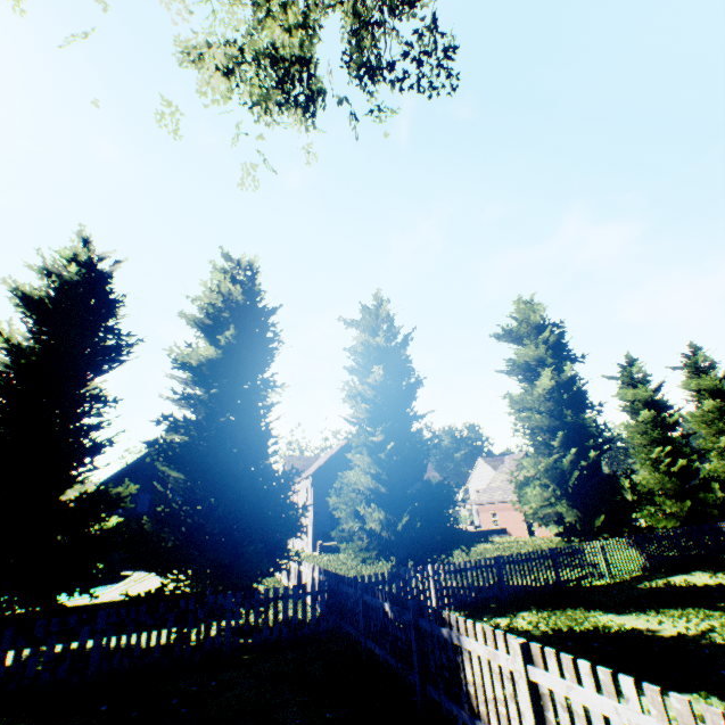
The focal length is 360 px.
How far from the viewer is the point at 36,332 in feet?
34.2

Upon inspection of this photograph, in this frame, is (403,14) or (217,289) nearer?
(403,14)

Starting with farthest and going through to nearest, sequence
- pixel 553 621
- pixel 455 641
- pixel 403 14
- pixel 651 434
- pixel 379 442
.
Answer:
pixel 651 434 → pixel 379 442 → pixel 553 621 → pixel 403 14 → pixel 455 641

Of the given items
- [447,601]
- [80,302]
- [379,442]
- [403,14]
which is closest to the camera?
[403,14]

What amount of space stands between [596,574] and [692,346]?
21682 mm

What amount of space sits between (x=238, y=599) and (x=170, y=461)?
416 centimetres

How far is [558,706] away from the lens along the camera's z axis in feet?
11.0

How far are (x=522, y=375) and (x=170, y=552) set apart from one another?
17.8 meters

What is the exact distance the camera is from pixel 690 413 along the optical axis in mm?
25027

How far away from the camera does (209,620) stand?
8.09 m

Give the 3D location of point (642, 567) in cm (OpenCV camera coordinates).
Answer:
(1068, 783, 1389)

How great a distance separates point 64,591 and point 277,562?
5.08 m

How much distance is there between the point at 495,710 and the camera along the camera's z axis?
407 cm

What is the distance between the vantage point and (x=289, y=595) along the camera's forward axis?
892cm

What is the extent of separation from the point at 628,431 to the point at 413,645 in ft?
72.5

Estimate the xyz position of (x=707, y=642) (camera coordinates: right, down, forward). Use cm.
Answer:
(688, 560, 726)

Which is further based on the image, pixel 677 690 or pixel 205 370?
pixel 205 370

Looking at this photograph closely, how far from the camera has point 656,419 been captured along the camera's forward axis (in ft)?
67.0

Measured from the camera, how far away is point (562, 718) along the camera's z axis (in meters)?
3.29

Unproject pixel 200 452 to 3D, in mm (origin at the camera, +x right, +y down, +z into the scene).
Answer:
(-4661, 2607, 10484)

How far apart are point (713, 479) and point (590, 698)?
23607mm

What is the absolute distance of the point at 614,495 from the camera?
16.0m

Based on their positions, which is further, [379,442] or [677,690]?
[379,442]
